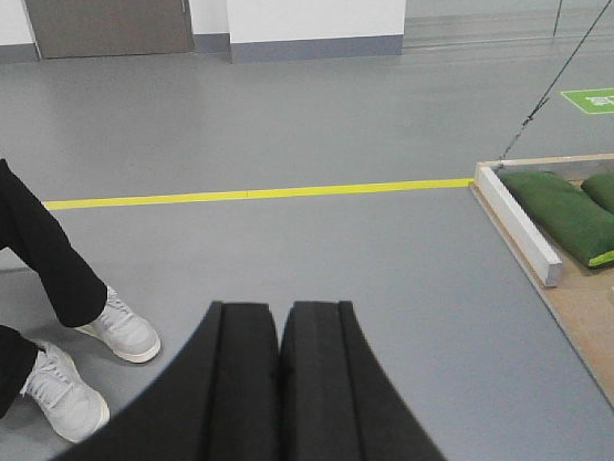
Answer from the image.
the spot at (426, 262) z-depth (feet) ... 5
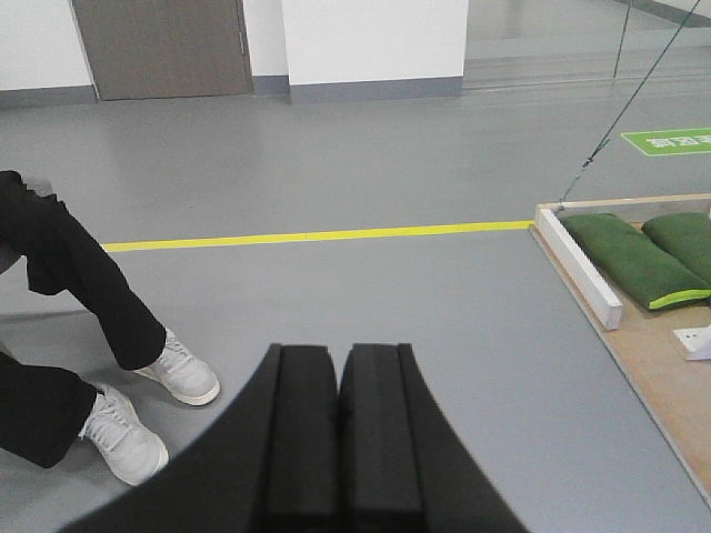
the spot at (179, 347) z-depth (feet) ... 4
